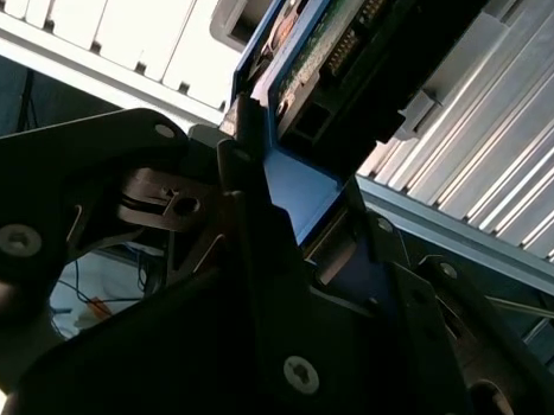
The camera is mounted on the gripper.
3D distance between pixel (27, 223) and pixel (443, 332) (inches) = 3
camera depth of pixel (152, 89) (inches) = 16
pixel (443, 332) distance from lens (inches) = 4
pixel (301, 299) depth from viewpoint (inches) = 3
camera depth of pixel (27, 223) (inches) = 3
